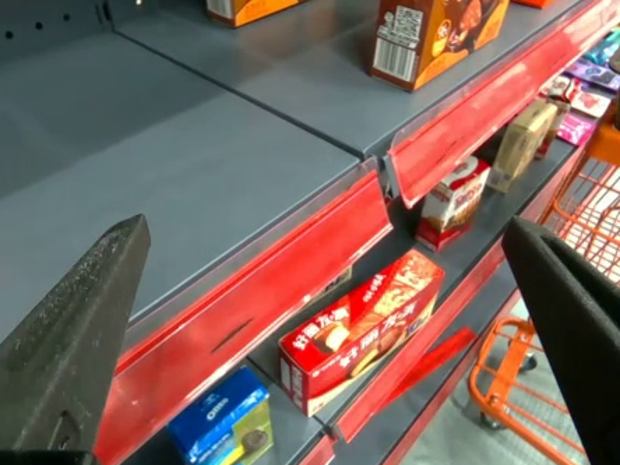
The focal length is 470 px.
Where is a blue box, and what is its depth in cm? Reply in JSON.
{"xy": [221, 430], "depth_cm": 45.9}
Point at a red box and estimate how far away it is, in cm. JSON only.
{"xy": [341, 342], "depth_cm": 55.2}
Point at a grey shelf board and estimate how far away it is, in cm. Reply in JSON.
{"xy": [288, 60], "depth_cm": 34.7}
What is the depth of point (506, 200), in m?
0.87
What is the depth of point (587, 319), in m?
0.09
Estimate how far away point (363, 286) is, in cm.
60.3
